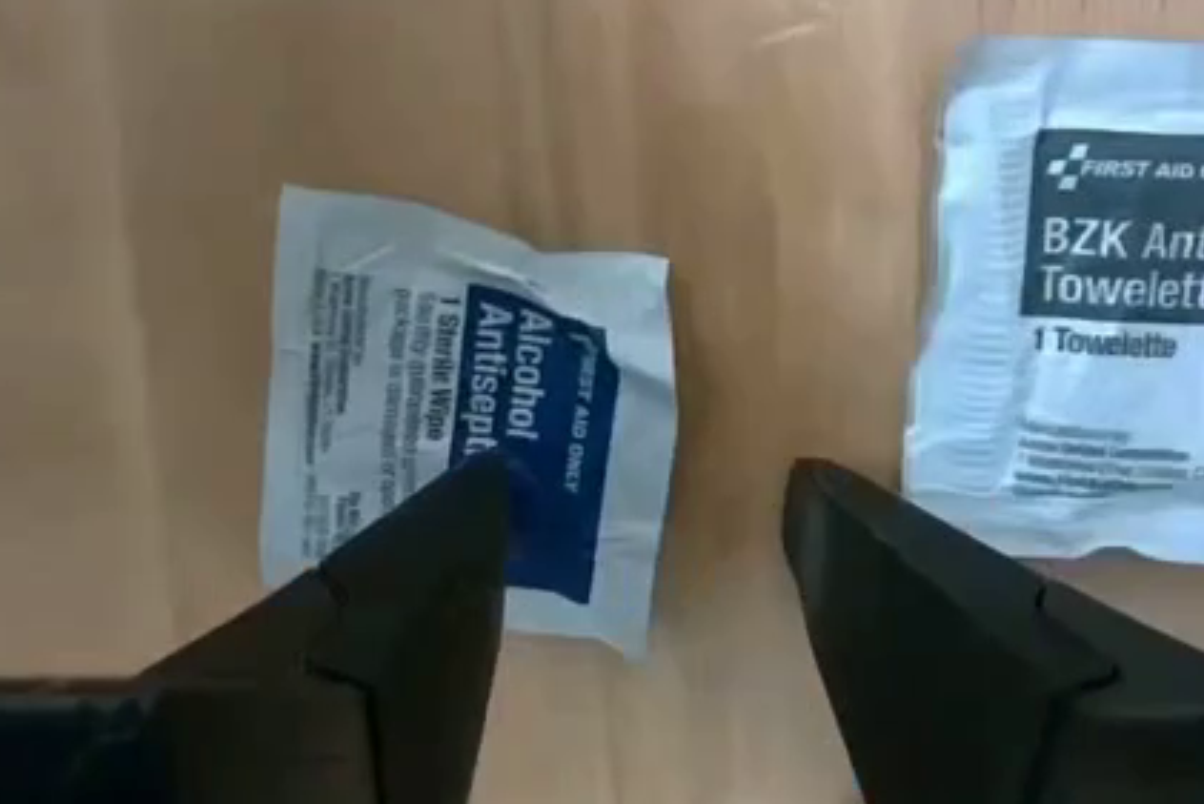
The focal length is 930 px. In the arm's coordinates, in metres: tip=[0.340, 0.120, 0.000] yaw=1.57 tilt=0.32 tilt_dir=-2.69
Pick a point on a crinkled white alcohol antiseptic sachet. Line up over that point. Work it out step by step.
Crinkled white alcohol antiseptic sachet: pixel (470, 413)
Spot straight below the gripper: (669, 514)
Offset right in the image ≈ -0.021 m
Offset up in the image ≈ 0.012 m
Image right, in the arm's axes = (cos(yaw), sin(yaw)) = (cos(1.57), sin(1.57)) = (0.001, 1.000)
Image up, in the arm's axes = (-sin(yaw), cos(yaw)) = (-1.000, 0.001)
Move = offset right · image right + offset up · image up = -0.021 · (0.001, 1.000) + 0.012 · (-1.000, 0.001) = (-0.012, -0.021) m
Target = tip + move = (0.340, 0.120) + (-0.012, -0.021) = (0.328, 0.099) m
Distance to move = √((-0.012)² + (-0.021)²) = 0.024 m
Lined up already (within 0.02 m)? 0.024 ≥ 0.02, so no
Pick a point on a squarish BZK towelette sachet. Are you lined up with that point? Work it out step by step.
Squarish BZK towelette sachet: pixel (1176, 298)
Spot straight below the gripper: (669, 514)
Offset right in the image ≈ 0.053 m
Offset up in the image ≈ 0.025 m
Image right, in the arm's axes = (cos(yaw), sin(yaw)) = (cos(1.57), sin(1.57)) = (0.001, 1.000)
Image up, in the arm's axes = (-sin(yaw), cos(yaw)) = (-1.000, 0.001)
Move = offset right · image right + offset up · image up = 0.053 · (0.001, 1.000) + 0.025 · (-1.000, 0.001) = (-0.025, 0.053) m
Target = tip + move = (0.340, 0.120) + (-0.025, 0.053) = (0.315, 0.173) m
Distance to move = √((-0.025)² + 0.053²) = 0.059 m
Lined up (within 0.02 m)? 0.059 ≥ 0.02, so no
